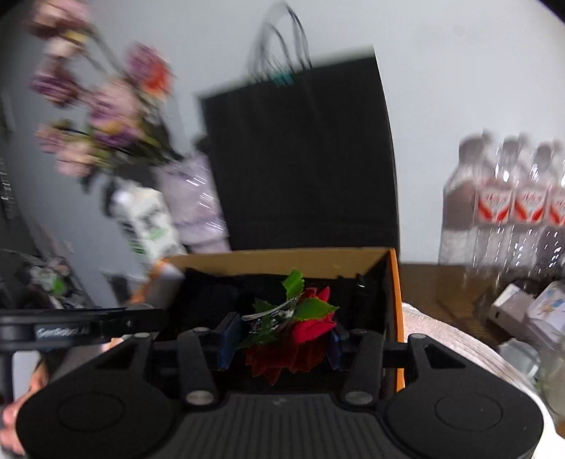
Q: Answer this for the image: point <67, 235> closer to the camera than point <474, 351>? Yes or no?
A: no
Q: Please tell me whether point <138, 325> or point <289, 67> is farther from the camera.
A: point <289, 67>
Q: Please report the distance between the lens and point <218, 212>. Spell it out.
A: forty-four centimetres
Q: Please tell me whether point <359, 373> or point <274, 213> is farther from the camera.
A: point <274, 213>
Q: Quick check: how far is point <67, 235> from point <359, 373>? Spell it out.
A: one hundred fifty-five centimetres
